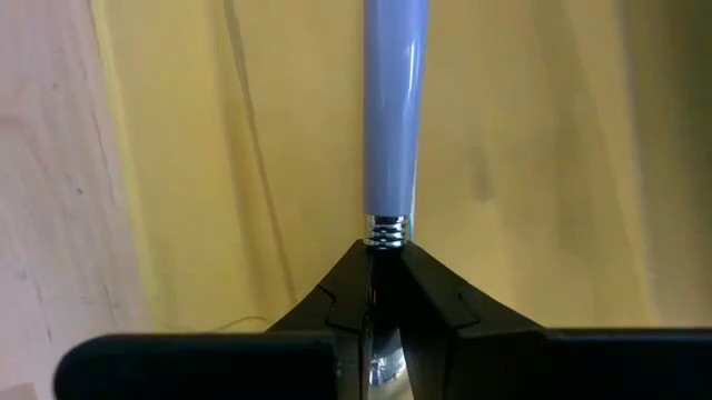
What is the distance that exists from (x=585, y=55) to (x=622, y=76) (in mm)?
19

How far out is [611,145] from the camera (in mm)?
154

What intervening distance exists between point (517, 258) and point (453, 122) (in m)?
0.06

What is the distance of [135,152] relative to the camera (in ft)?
0.41

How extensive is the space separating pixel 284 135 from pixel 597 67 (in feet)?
0.44

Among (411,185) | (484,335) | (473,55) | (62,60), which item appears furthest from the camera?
(473,55)

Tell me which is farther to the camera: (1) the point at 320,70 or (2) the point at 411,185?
(1) the point at 320,70

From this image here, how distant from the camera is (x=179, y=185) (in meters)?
0.13

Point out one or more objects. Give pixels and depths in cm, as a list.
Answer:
- pale blue handle (389, 106): 9.0 cm

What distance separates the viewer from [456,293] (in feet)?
0.23

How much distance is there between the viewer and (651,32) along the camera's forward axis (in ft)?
0.51

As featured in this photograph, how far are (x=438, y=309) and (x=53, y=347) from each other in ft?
0.43

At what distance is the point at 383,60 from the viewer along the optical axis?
8.9 cm

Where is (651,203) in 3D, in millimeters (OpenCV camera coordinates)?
(130, 2, 158)

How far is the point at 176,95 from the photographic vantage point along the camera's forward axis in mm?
126

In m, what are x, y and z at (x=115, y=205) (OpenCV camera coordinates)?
(-0.081, 0.002, 0.123)

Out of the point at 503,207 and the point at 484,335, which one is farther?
the point at 503,207

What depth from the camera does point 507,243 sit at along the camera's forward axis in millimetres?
147
